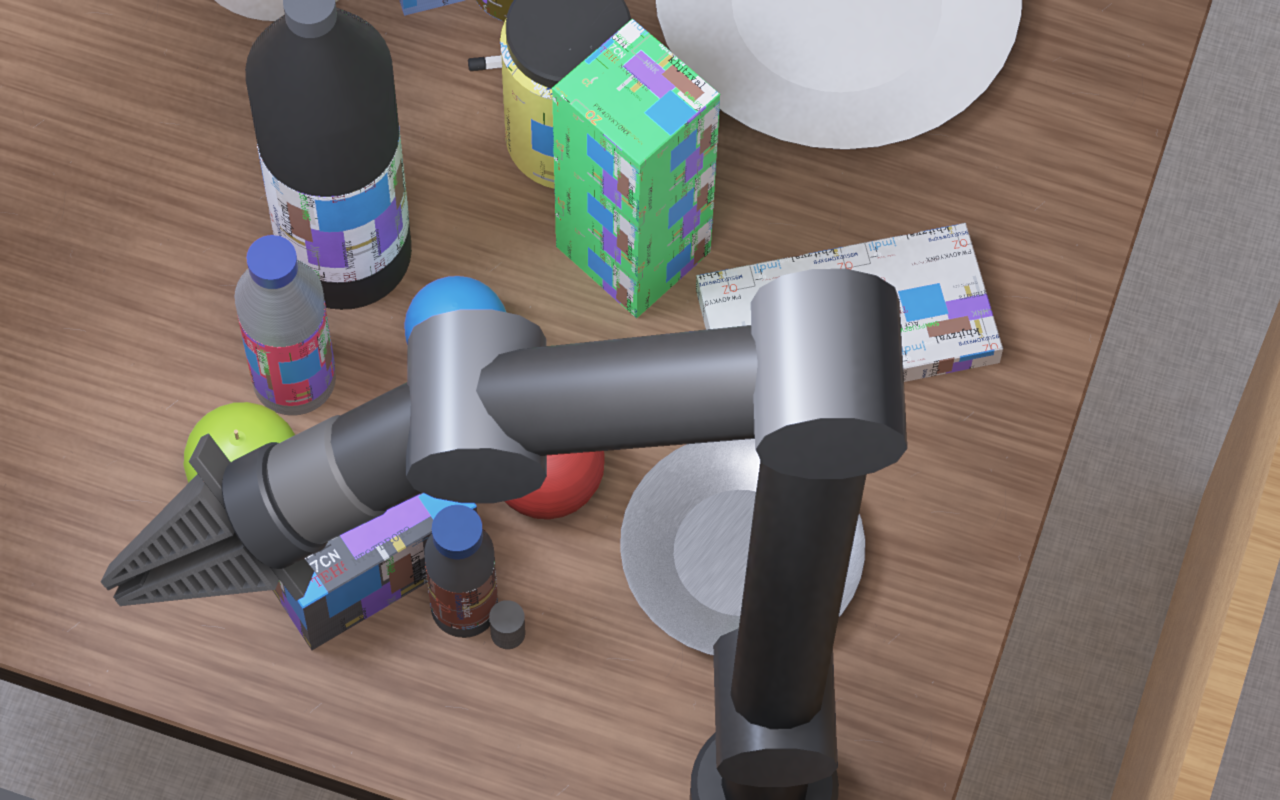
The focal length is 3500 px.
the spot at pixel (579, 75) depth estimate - 2.12 m
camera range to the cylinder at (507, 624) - 2.16 m
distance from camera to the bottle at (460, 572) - 2.10 m
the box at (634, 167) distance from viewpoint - 2.10 m
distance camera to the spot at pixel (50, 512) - 2.22 m
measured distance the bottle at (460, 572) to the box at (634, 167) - 0.26 m
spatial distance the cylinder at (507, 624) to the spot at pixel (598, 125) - 0.31 m
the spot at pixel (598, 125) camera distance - 2.10 m
